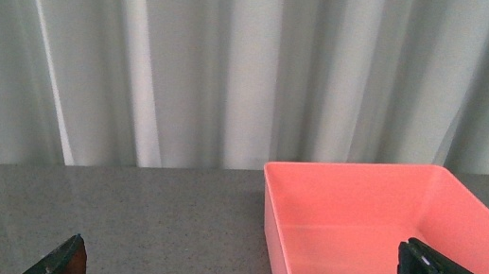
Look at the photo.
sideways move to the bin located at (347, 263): Right 7.1 inches
